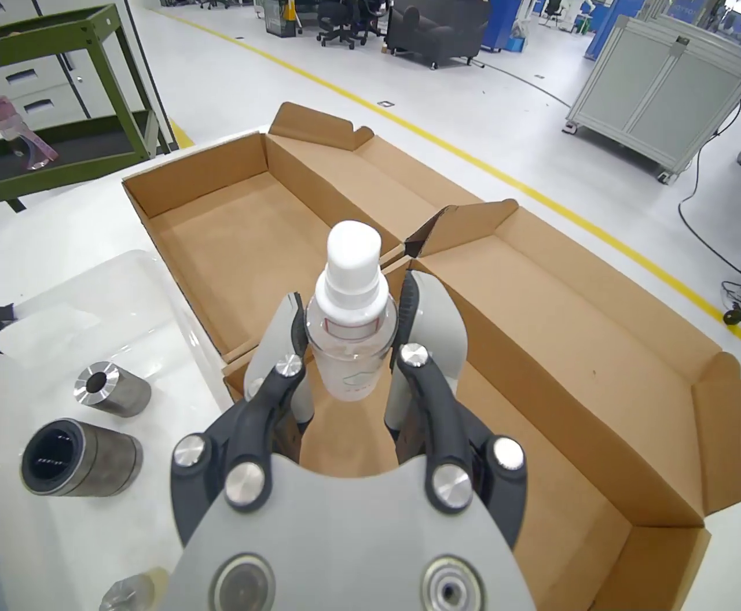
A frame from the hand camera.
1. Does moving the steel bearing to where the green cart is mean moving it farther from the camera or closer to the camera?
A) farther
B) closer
A
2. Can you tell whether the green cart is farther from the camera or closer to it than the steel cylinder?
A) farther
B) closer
A
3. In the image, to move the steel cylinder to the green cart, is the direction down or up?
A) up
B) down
A
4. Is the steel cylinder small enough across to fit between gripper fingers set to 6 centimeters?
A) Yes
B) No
A
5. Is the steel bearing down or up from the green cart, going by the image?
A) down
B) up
A
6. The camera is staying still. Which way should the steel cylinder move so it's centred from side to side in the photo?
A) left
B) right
B
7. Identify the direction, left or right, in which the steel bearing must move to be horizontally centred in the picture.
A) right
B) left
A
